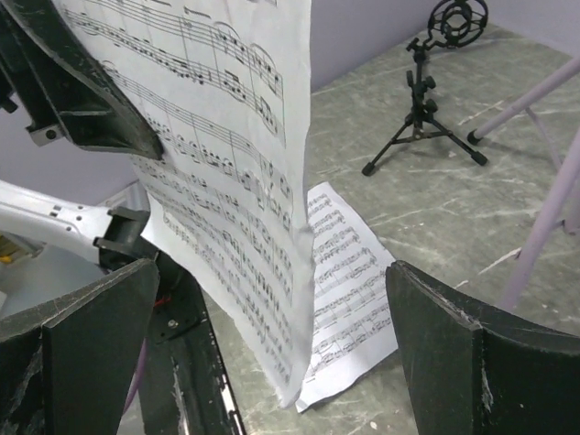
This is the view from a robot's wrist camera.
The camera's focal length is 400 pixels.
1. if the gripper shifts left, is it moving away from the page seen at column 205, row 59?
nope
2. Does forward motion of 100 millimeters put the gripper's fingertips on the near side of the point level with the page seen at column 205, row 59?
nope
